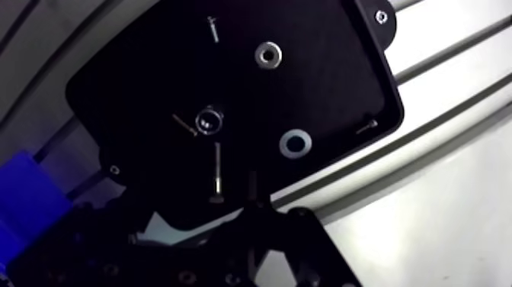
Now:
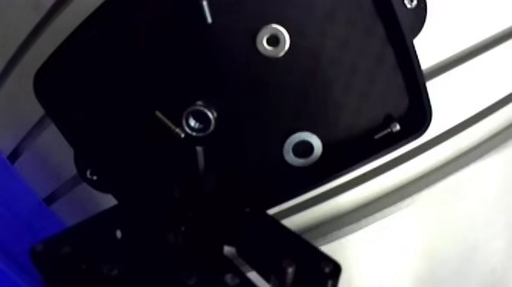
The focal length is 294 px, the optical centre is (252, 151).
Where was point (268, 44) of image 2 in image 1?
[264, 58]
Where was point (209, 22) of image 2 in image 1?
[216, 41]
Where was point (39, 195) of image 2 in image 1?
[63, 191]
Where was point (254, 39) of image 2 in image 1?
[253, 54]
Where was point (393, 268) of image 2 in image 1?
[382, 252]
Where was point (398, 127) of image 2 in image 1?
[375, 124]
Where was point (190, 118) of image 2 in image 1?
[202, 119]
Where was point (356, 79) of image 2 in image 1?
[338, 84]
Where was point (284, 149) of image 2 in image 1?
[280, 144]
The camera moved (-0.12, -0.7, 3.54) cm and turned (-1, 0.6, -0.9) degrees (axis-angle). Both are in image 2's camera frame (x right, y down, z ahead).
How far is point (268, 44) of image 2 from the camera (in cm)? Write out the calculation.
Match in image 1: (264, 58)
Lens distortion: too large to triangulate
Estimated depth ≈ 14.5 cm
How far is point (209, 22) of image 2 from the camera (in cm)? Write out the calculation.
Match in image 1: (216, 41)
Lens distortion: too large to triangulate
Estimated depth ≈ 13.6 cm
